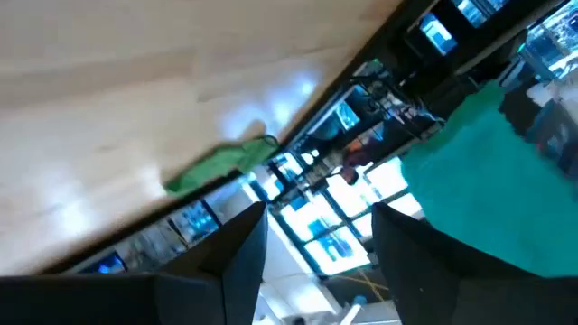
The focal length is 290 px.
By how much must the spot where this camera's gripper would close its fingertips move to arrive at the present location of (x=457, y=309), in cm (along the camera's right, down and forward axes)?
(2.3, 1.1, -5.0)

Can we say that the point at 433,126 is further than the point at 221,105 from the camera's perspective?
Yes

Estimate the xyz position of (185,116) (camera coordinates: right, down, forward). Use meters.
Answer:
(-0.119, -0.051, 0.319)

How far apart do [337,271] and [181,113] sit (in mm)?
4448

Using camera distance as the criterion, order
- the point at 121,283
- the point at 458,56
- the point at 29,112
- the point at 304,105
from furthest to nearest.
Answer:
the point at 458,56 > the point at 304,105 > the point at 29,112 > the point at 121,283

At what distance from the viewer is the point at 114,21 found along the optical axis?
0.169 metres

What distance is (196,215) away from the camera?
3.959 m

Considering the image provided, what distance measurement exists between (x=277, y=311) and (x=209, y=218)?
1.895 metres

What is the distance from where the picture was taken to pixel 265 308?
4517mm

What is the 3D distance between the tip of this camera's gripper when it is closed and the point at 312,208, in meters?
4.420

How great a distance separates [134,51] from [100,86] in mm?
35

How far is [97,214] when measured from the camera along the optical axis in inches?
15.04

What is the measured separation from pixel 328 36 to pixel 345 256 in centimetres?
425.6

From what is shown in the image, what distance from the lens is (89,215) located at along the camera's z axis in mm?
370

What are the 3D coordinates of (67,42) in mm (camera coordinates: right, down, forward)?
(-127, -67, 162)

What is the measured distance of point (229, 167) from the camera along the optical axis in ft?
1.975

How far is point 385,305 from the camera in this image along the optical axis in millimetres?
4098

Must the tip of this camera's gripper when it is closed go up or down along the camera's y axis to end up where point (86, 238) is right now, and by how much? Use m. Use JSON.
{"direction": "down", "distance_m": 0.094}

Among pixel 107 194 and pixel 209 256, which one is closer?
pixel 209 256

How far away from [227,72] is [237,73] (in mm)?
16

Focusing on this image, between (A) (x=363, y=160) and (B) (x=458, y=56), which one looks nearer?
(B) (x=458, y=56)

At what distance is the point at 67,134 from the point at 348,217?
13.663 ft

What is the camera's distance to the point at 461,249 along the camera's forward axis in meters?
0.069

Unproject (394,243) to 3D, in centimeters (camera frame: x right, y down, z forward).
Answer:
(2.9, 2.4, 8.6)

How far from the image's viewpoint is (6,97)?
16.6 centimetres

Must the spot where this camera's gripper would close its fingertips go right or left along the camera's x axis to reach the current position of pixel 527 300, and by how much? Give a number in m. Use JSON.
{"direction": "right", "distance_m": 0.024}

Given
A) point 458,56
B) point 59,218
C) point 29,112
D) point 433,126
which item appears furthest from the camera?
point 433,126
